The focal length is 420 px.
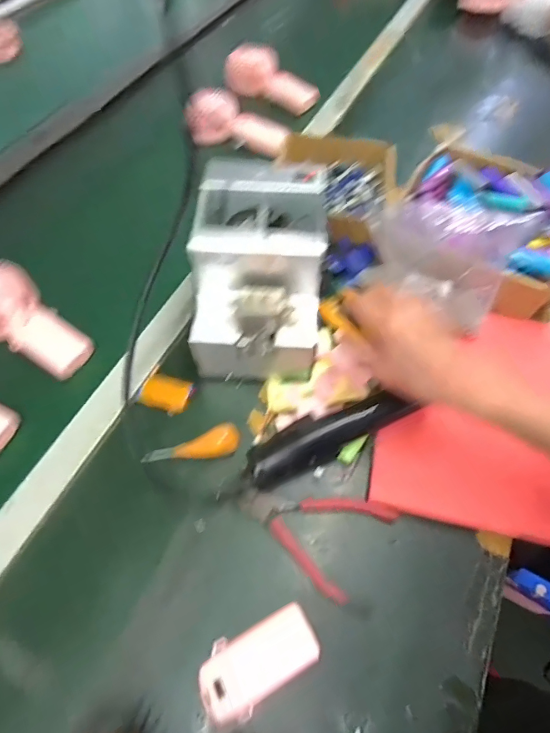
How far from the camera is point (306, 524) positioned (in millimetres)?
387

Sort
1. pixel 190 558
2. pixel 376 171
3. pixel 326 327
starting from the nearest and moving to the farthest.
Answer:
pixel 190 558
pixel 326 327
pixel 376 171

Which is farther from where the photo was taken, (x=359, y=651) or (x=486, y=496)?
(x=486, y=496)

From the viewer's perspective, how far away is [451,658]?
13.81 inches

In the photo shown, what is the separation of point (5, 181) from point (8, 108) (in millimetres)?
332

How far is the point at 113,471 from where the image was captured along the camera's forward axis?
15.68 inches

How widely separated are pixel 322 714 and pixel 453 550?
0.583 feet

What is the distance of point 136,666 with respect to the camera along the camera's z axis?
0.335 m

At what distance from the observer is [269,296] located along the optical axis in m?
0.405

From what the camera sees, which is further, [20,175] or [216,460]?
[20,175]

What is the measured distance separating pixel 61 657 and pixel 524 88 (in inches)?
40.76

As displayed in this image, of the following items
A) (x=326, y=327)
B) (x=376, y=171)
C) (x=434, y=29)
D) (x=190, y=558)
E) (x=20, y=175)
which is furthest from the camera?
(x=434, y=29)

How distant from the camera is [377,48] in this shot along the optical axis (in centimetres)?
85.7

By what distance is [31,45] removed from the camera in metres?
0.843

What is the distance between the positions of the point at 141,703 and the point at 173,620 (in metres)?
0.058

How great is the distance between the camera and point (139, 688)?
1.074ft

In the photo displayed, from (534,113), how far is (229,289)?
71.9 cm

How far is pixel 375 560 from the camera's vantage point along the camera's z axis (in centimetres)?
38.2

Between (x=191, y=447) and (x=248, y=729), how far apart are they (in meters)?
0.232

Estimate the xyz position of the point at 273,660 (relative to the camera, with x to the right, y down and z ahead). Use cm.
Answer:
(-0.1, 23.8, 33.9)

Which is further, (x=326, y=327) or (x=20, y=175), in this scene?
(x=20, y=175)

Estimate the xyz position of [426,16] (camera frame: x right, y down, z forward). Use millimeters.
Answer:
(313, -725, 869)

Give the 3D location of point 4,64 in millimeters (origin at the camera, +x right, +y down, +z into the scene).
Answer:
(-534, -597, 828)
